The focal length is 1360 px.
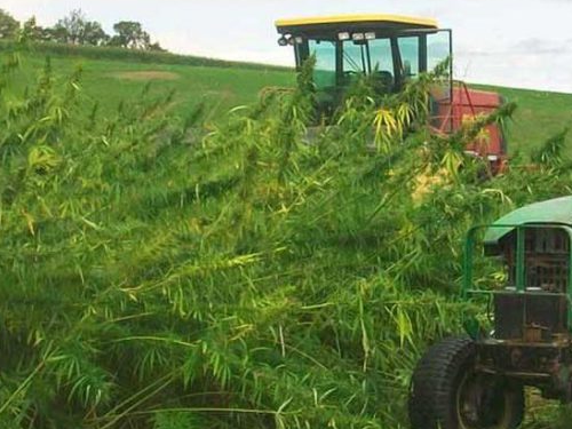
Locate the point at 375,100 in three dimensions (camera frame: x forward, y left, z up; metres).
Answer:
(8.62, -0.57, 0.72)

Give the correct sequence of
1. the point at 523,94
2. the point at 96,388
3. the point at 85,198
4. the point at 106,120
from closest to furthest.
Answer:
the point at 96,388 → the point at 85,198 → the point at 106,120 → the point at 523,94

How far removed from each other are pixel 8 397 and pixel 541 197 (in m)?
4.17

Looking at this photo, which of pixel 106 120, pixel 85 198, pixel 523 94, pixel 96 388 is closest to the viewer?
pixel 96 388

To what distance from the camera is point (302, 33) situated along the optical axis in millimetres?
17771

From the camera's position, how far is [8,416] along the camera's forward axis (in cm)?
477

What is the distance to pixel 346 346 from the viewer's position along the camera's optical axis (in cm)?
663

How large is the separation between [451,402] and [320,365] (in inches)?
24.9

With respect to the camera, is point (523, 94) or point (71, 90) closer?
point (71, 90)

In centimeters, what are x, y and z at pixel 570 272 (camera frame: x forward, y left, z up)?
(564, -117, -24)

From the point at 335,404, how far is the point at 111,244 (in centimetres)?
123

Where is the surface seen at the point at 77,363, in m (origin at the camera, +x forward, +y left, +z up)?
(4.89, 0.75, -0.54)

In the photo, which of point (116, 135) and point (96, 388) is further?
point (116, 135)

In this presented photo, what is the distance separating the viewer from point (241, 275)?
5.61 metres

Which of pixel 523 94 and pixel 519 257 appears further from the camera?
pixel 523 94

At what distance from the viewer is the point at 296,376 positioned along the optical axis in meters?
5.70

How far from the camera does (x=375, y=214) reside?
6925 mm

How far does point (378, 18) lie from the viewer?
697 inches

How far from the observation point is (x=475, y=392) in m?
5.95

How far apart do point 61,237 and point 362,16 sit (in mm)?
13114

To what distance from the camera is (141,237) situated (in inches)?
214

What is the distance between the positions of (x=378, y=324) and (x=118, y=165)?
147 centimetres

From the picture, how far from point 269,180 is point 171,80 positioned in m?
37.2
